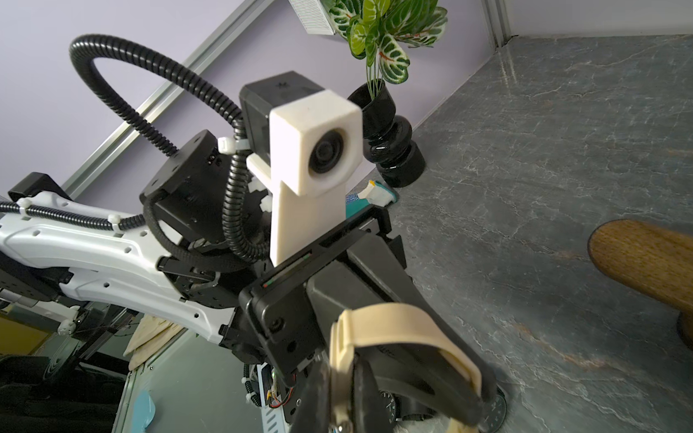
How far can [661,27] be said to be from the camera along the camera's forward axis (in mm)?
449

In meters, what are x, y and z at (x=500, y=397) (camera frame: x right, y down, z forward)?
(0.150, 0.166, 0.276)

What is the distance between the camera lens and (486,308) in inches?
13.77

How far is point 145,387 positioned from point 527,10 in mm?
1207

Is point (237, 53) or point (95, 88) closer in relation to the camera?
point (95, 88)

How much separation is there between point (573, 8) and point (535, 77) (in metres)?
0.136

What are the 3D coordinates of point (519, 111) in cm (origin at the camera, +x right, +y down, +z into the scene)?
(30.8, -17.5, 51.3)

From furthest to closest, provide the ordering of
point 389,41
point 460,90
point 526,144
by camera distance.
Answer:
point 460,90
point 526,144
point 389,41

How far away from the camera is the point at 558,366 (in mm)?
282

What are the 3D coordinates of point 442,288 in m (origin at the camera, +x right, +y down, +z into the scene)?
(0.135, 0.096, 0.397)

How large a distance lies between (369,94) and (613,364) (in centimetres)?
45.9

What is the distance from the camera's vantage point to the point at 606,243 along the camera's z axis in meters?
0.248

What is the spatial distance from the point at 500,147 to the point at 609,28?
0.914 feet

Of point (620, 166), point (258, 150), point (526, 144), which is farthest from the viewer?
point (526, 144)

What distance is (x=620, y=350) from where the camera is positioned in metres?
0.265

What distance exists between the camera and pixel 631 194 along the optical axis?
0.337 metres

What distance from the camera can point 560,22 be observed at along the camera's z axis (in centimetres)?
57.3

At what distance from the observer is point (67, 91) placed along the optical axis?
0.465 m

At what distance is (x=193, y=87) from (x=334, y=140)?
73mm

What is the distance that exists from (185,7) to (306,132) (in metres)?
0.561

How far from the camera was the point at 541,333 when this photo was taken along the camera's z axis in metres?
0.305

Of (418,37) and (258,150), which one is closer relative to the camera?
(258,150)
